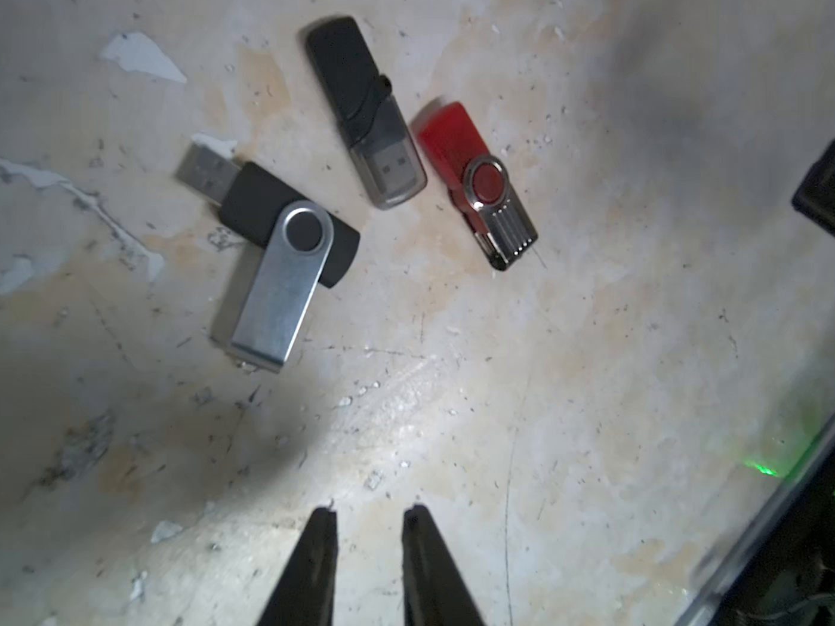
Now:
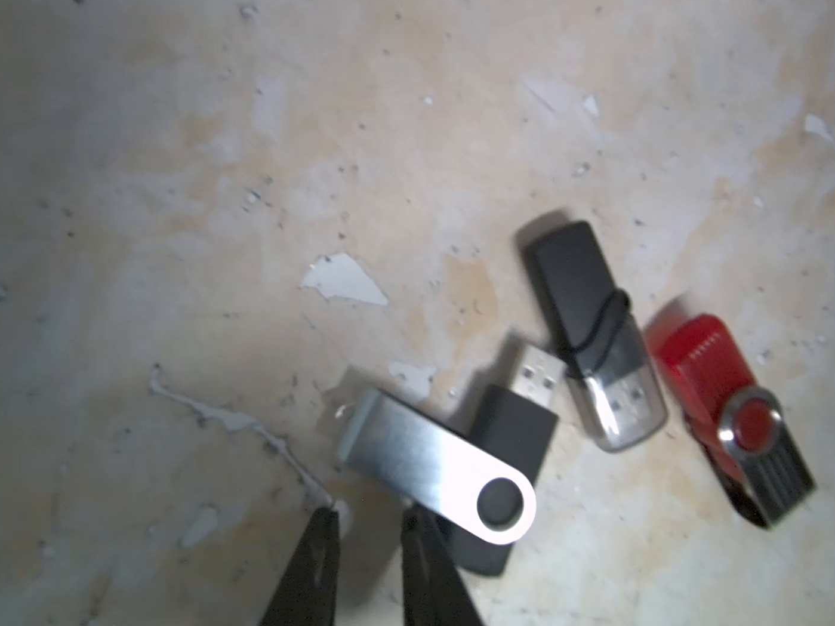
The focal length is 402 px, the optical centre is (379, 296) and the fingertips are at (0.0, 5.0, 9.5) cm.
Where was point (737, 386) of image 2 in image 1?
[475, 155]
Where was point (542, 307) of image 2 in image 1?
[326, 93]
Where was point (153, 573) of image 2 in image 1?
out of view
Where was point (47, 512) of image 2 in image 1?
out of view
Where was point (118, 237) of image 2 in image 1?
out of view
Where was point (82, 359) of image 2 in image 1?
out of view
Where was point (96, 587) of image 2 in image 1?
out of view
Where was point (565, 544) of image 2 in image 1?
[361, 293]
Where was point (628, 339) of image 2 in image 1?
[388, 112]
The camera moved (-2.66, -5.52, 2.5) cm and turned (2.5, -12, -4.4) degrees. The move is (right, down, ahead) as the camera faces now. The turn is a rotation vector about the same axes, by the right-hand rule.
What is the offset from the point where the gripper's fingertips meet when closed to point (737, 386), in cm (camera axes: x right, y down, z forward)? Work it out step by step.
In image 1: (475, 155)
Lens distortion: small
With the camera's turn undone = (475, 155) rotated by (-2.5, 12, 4.4) degrees = (579, 176)
Shift in y = 176 - 386 = -210 px
Pixels from centre = 176 - 296 = -120 px
Depth = (focal length * move down - pixels from centre * move ahead) / shift = (402 * (-5.52) - (-120) * 2.5) / (-210) = (-2219.04 - (-300)) / (-210) = -1919.04 / (-210) = 9.1 cm
Right of the camera: about 8.2 cm
Down from the camera: about 1.9 cm
From the fingertips = (right, down, depth) - fingertips = (8.2, 1.9, 9.1) - (0.0, 5.0, 9.5) = (8.2, -3.1, -0.4) cm
Between the fingers? no
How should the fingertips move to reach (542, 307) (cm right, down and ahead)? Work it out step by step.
In image 1: (326, 93)
Lens distortion: small
With the camera's turn undone = (326, 93) rotated by (-2.5, 12, 4.4) degrees = (425, 115)
Shift in y = 115 - 307 = -192 px
Pixels from centre = 115 - 296 = -181 px
Depth = (focal length * move down - pixels from centre * move ahead) / shift = (402 * (-5.52) - (-181) * 2.5) / (-192) = (-2219.04 - (-452.5)) / (-192) = -1766.54 / (-192) = 9.2 cm
Right of the camera = (x - centre x) * depth / focal length = (542 - 379) * 9.2 / 402 = 3.7 cm
Down from the camera = (y - centre y) * depth / focal length = (307 - 296) * 9.2 / 402 = 0.3 cm
From the fingertips = (right, down, depth) - fingertips = (3.7, 0.3, 9.2) - (0.0, 5.0, 9.5) = (3.7, -4.7, -0.3) cm
Between the fingers? no
